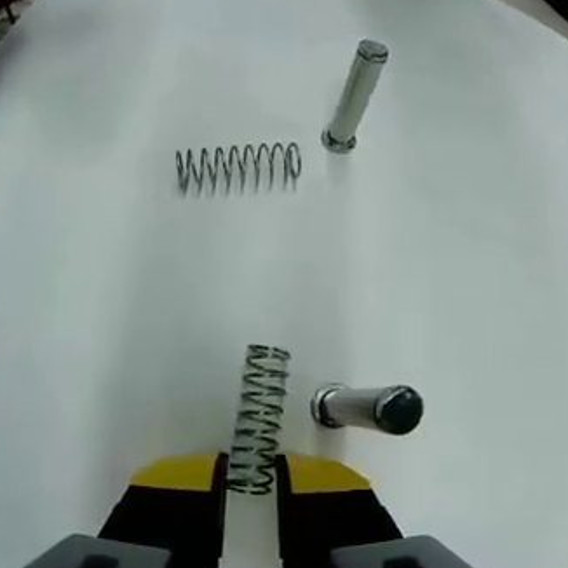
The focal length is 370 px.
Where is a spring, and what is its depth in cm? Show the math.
Location: (204, 166)
Endpoints: (178, 171), (300, 163)
Span in the image = sqrt((300 - 178)**2 + (171 - 163)**2) = 122 px
Physical span ~ 5.4 cm
Depth = focal length * physical span / span in the image = 370 * 5.4 / 122 = 16.4 cm
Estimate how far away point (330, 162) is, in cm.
15.9
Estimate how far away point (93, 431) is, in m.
0.12
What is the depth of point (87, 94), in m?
0.17
